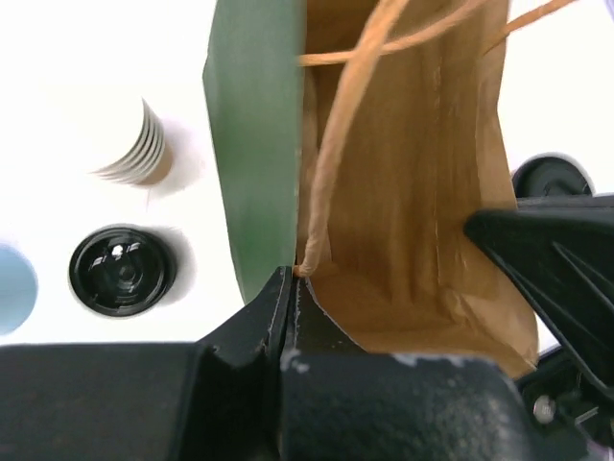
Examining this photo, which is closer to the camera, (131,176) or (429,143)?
(429,143)

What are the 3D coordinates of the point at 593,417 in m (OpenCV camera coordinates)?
(0.375, 0.237, 0.485)

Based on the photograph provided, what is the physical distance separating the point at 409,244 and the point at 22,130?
44.8cm

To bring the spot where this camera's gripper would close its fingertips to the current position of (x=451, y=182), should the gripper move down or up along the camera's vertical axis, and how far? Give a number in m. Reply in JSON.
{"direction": "up", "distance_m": 0.046}

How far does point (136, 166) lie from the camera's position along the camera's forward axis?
1.075 feet

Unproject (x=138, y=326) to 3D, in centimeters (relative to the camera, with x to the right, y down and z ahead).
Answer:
(-19.2, 10.5, 43.3)

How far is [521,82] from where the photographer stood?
49.4 cm

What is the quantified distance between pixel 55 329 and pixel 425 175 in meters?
0.430

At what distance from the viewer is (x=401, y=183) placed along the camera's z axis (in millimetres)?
252

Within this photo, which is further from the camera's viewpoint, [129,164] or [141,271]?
[141,271]

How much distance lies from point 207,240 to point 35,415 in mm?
425

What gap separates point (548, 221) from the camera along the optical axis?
0.452 feet

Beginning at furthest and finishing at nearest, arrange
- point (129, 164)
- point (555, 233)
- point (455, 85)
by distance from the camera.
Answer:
1. point (129, 164)
2. point (455, 85)
3. point (555, 233)

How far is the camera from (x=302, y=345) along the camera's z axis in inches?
3.02

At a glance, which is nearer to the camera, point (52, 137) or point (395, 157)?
point (395, 157)

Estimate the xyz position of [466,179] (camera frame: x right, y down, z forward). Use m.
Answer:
(0.086, -0.029, 0.199)

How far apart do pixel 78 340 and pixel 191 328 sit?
127 mm

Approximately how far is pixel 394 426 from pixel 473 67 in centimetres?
19.7

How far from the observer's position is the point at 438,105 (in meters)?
0.213

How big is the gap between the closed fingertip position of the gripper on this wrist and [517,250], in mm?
91

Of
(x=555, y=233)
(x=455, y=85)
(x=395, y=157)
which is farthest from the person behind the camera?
(x=395, y=157)

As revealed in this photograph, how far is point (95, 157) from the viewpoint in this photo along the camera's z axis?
0.941 feet

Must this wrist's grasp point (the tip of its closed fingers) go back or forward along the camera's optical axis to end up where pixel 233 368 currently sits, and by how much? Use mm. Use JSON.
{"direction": "back", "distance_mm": 107}

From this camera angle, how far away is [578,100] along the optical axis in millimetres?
501

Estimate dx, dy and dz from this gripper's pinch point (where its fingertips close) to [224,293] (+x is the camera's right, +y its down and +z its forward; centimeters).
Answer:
(-9.0, 5.2, 29.5)

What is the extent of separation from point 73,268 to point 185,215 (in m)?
0.134

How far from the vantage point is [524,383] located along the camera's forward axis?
0.477 m
